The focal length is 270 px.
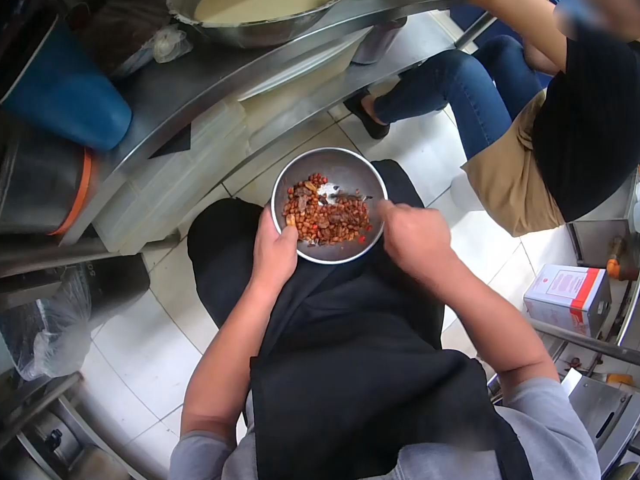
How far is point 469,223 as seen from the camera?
837 mm

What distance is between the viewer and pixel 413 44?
0.63 m

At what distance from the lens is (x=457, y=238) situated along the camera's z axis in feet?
2.80

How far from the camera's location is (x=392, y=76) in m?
0.64

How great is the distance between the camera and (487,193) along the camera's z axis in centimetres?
50.1

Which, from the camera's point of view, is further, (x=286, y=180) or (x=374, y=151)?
(x=374, y=151)

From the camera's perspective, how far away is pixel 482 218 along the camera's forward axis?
2.734 feet

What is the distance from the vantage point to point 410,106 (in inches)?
21.01

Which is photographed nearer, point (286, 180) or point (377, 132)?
point (286, 180)

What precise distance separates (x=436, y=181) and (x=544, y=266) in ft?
2.44

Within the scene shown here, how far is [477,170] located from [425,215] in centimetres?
29.2

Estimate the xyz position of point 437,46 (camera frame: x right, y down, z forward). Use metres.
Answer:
(0.363, -0.641, 0.638)

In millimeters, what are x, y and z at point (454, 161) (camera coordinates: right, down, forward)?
(479, -288, 841)

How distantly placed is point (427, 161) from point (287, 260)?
0.68 metres

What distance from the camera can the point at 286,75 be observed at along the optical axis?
37.5 cm

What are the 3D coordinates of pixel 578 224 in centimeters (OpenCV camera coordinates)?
(133.6, -8.9, 88.9)

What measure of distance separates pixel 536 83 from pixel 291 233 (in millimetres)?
704

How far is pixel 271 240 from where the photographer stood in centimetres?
38.0

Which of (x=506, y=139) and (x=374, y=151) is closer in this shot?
(x=506, y=139)

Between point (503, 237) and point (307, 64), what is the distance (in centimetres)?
92.5

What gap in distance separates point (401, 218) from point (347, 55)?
457mm
